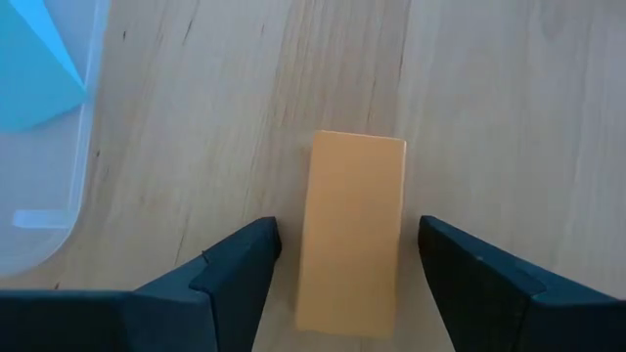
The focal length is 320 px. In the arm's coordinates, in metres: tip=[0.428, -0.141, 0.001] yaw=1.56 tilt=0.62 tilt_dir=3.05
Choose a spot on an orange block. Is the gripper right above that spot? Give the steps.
Orange block: at (349, 230)
Going straight down, the gripper lands at: (345, 234)
Gap right in the picture ≈ -0.001 m
Gap up in the picture ≈ 0.000 m
Picture right, in the arm's axes = (cos(yaw), sin(yaw)) = (cos(1.56), sin(1.56)) = (0.011, 1.000)
Picture up, in the arm's axes = (-sin(yaw), cos(yaw)) = (-1.000, 0.011)
Move = gap right × picture right + gap up × picture up = -0.001 × (0.011, 1.000) + 0.000 × (-1.000, 0.011) = (0.000, -0.001) m
New position = tip + move = (0.428, -0.141) + (0.000, -0.001) = (0.428, -0.142) m
Length of the move = √(0.000² + (-0.001)²) = 0.001 m
Lined up (within 0.02 m)? 0.001 < 0.02, so yes
